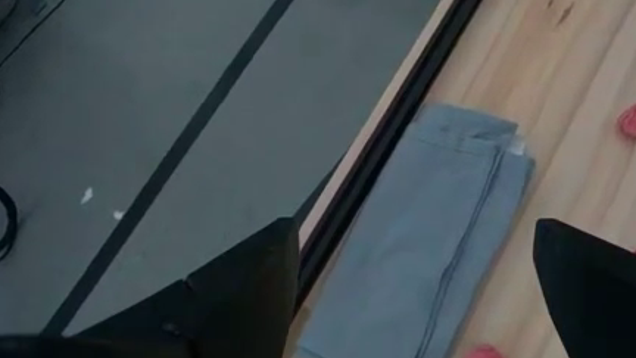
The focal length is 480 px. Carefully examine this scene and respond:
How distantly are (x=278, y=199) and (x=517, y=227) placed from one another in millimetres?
1135

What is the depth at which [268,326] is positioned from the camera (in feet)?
0.29

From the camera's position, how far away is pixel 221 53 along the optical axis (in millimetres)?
1803

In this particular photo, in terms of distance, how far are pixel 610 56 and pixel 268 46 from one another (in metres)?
1.45

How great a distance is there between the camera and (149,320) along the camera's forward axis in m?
0.07

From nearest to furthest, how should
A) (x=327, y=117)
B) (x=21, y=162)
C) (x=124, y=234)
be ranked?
(x=327, y=117), (x=124, y=234), (x=21, y=162)

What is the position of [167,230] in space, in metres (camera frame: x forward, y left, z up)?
(1.583, 0.472, -0.162)

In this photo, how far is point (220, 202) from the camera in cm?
155.2

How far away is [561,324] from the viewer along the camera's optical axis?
0.09 metres

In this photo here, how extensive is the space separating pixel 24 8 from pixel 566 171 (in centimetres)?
261.5

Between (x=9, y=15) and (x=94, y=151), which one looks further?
(x=9, y=15)

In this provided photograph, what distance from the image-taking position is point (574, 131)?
386 millimetres

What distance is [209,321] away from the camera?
6.5cm

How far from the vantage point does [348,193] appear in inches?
17.01

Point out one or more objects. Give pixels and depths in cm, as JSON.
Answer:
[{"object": "folded grey cloth", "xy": [423, 261], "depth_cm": 38.2}]

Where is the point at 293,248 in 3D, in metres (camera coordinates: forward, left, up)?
(0.100, 0.005, -0.014)

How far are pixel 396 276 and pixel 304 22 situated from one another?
1482 millimetres

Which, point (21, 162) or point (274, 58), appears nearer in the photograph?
point (274, 58)
